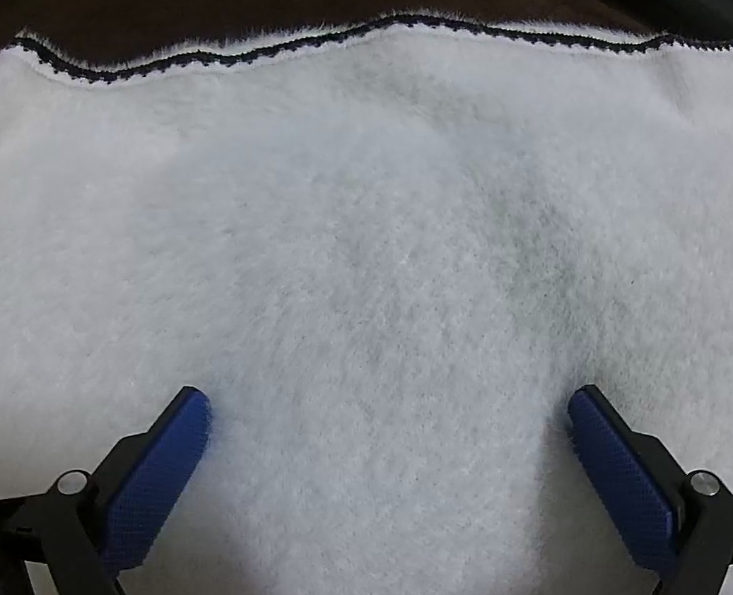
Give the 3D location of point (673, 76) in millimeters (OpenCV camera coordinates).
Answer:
(178, -126, 182)

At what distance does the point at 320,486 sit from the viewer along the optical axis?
107mm

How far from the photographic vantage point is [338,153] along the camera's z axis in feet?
0.501

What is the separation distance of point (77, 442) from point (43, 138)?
12.4cm

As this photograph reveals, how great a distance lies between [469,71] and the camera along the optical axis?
167 millimetres

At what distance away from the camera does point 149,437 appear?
0.088 meters

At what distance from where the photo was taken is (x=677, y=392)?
0.111 metres

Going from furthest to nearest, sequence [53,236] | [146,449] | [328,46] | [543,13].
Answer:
[543,13] > [328,46] > [53,236] > [146,449]

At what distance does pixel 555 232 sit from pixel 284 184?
9.5 cm

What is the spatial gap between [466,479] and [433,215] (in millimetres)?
83

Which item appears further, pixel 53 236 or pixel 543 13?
pixel 543 13

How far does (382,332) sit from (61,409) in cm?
10.8

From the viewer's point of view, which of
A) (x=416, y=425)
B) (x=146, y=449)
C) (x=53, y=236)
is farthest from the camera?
(x=53, y=236)

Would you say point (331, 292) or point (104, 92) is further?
point (104, 92)

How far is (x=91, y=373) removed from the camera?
119mm

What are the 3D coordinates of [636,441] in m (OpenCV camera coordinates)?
(0.061, 0.034, 0.082)

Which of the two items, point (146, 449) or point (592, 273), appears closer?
point (146, 449)

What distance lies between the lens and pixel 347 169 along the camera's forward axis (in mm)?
149

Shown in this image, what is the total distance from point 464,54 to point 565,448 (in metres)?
0.164

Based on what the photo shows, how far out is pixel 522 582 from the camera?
0.303ft

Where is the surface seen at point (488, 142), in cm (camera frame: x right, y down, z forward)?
(4.6, -5.9, 15.4)

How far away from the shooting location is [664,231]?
0.138 m

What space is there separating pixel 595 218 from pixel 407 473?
10.7cm
